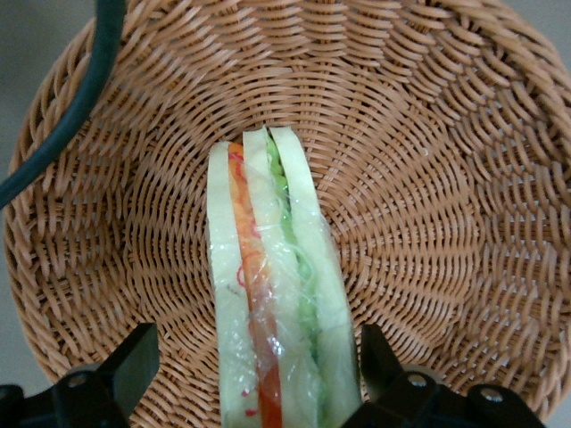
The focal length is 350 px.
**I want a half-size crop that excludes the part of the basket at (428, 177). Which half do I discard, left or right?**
right

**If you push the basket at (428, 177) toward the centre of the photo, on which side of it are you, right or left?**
right

